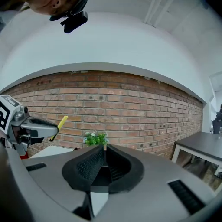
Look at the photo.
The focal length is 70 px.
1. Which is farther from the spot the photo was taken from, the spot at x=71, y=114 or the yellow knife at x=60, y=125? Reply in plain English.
Of the spot at x=71, y=114 and the yellow knife at x=60, y=125, the one with the larger depth is the spot at x=71, y=114.
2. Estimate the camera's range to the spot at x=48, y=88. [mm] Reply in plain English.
The spot at x=48, y=88 is at a depth of 476 mm.
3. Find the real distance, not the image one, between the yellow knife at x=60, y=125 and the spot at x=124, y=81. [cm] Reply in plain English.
A straight line from the yellow knife at x=60, y=125 to the spot at x=124, y=81 would be 59.2 cm long.
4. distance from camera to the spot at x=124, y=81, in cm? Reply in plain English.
From where the picture was taken, the spot at x=124, y=81 is about 57.6 cm away.
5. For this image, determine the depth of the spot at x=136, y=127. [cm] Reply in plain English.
Measured from the camera, the spot at x=136, y=127 is 56.6 cm away.
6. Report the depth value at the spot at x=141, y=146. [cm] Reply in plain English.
From the viewpoint of this photo, the spot at x=141, y=146 is 56.4 cm away.
